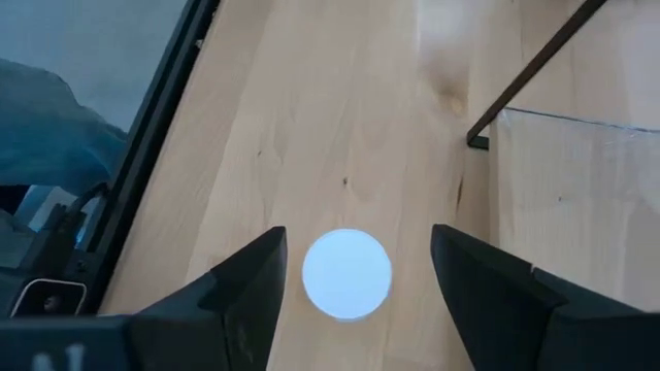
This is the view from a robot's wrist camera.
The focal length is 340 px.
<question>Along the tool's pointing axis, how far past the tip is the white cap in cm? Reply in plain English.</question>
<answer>Along where the gripper points, the separation between its tips and the white cap is 5.0 centimeters.</answer>
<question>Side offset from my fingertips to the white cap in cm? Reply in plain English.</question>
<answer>Compared with the fingertips, the white cap sits off to the side by 0.1 centimeters to the left.</answer>
